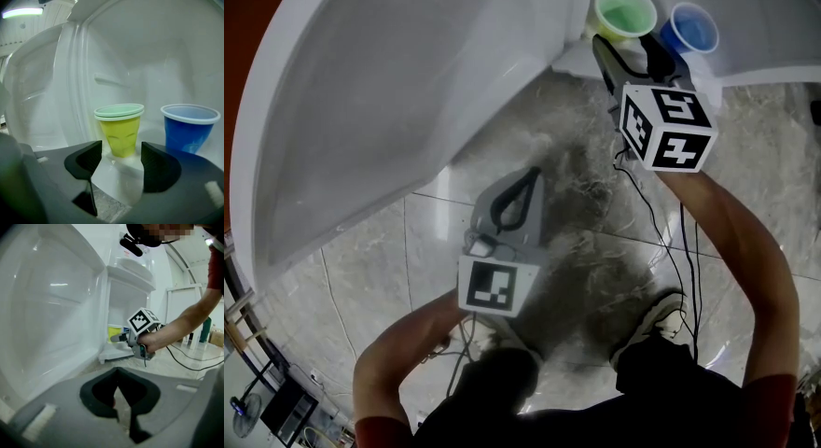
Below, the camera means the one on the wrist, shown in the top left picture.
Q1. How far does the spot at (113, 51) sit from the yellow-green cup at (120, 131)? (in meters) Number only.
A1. 0.214

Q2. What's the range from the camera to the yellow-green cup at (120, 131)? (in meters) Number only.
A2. 0.080

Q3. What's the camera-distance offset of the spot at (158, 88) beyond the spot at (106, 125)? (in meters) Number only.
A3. 0.073

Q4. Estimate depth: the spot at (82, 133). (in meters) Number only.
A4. 0.117

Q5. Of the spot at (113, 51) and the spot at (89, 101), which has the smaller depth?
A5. spot at (89, 101)

